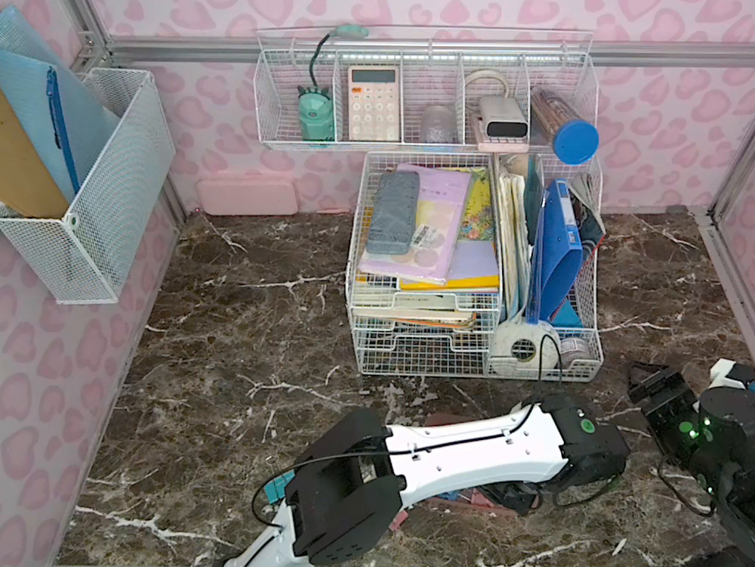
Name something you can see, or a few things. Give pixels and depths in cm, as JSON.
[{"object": "green desk lamp", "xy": [315, 104], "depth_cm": 92.7}, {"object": "blue pen", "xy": [61, 128], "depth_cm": 68.2}, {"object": "blue file folder", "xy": [557, 244], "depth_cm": 91.4}, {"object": "pink pencil case", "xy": [214, 196], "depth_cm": 120.3}, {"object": "tube with blue cap", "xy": [576, 140], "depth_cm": 84.8}, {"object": "pink white timer device", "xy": [504, 129], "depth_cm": 90.1}]
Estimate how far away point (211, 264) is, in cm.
115.5
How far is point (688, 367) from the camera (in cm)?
98.9
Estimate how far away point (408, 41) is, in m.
0.966
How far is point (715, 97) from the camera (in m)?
1.058
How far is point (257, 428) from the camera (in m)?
0.928
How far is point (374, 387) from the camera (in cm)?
97.1
